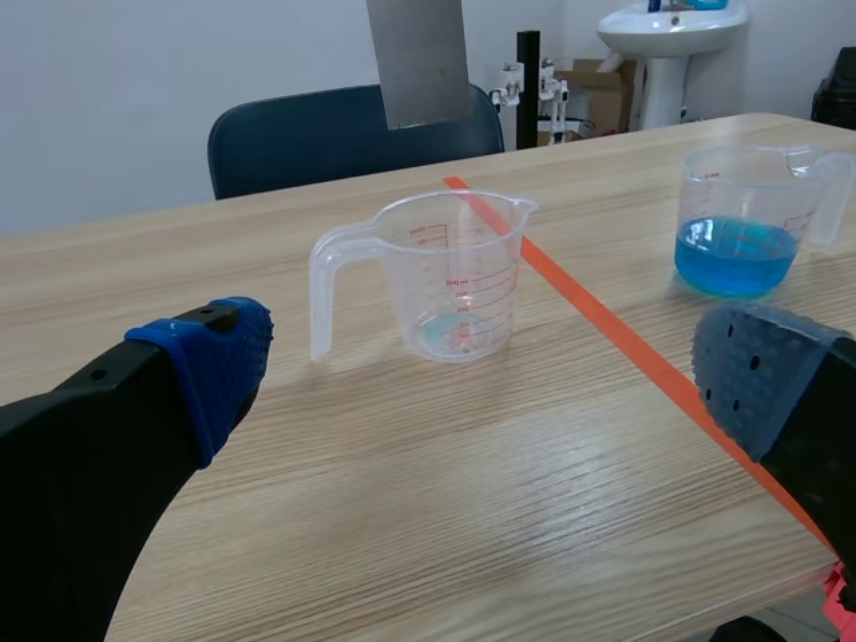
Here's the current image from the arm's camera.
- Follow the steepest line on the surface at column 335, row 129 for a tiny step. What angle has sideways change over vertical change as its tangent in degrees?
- 25°
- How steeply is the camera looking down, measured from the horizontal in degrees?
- 33°
